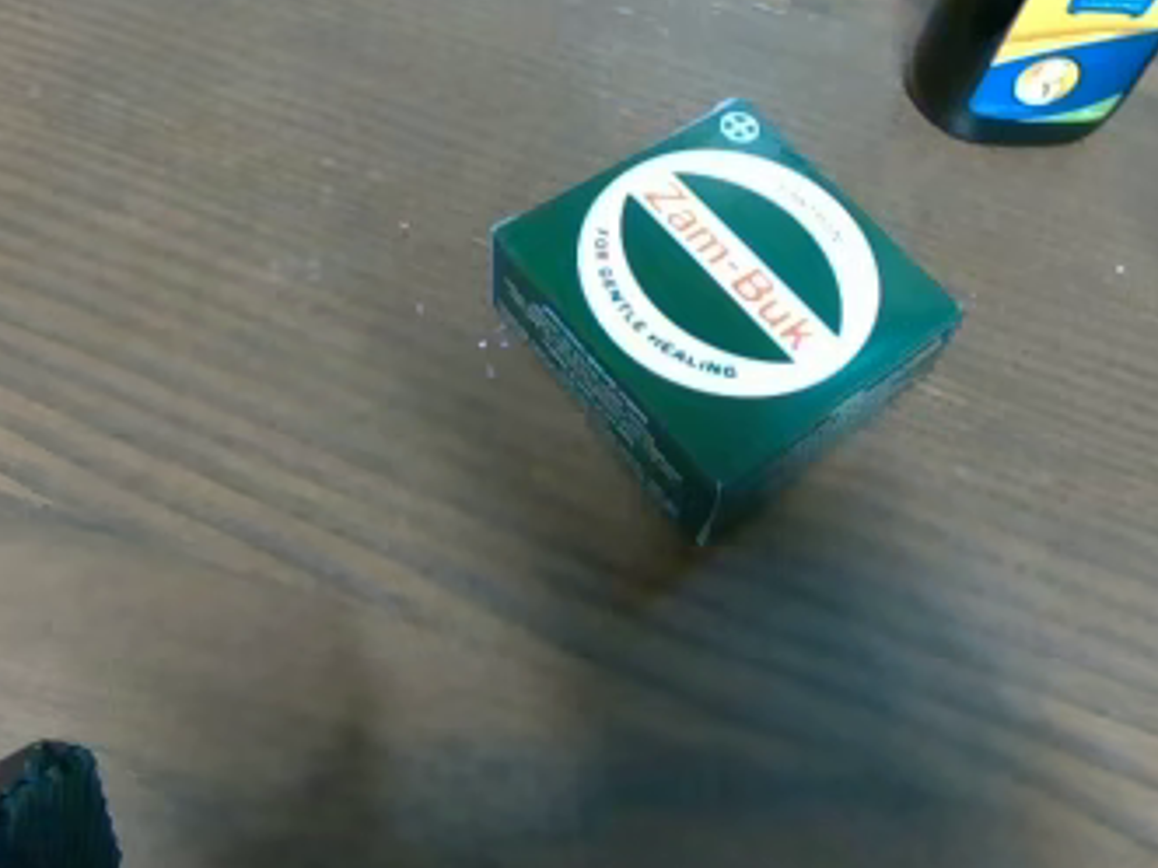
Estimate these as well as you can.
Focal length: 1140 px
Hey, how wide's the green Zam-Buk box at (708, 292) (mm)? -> 64 millimetres
